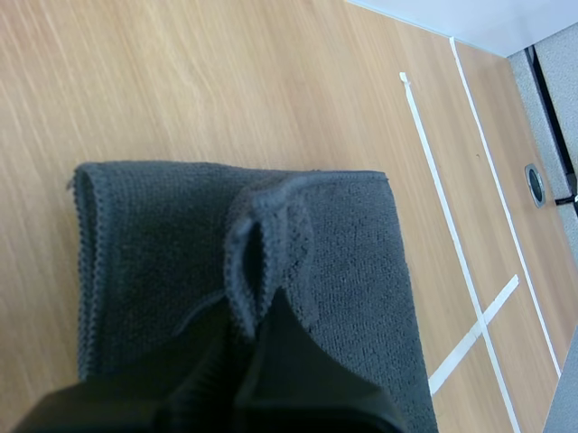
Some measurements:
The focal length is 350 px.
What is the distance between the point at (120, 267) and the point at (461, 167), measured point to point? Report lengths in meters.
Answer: 0.350 meters.
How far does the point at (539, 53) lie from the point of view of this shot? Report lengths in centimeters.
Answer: 59.7 centimeters.
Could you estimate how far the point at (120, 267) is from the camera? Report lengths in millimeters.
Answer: 115 millimeters.
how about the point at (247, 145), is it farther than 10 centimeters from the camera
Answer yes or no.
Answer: Yes.
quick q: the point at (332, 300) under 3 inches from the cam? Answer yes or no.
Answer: No.
